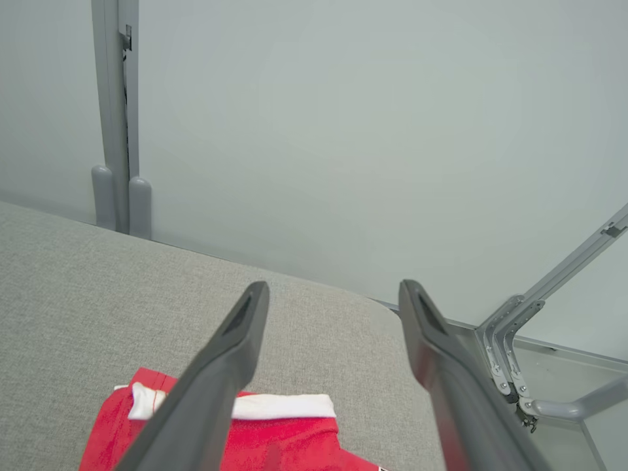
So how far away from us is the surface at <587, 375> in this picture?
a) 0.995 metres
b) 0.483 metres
a) 0.995 metres
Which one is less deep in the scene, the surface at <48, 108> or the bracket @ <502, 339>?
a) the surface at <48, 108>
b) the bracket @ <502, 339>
a) the surface at <48, 108>
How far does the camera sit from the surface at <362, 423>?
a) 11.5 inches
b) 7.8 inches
a) 11.5 inches
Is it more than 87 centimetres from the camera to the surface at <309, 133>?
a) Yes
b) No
b) No
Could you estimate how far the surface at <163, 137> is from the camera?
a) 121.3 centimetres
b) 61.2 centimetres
b) 61.2 centimetres
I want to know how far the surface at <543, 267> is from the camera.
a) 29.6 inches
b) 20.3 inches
a) 29.6 inches
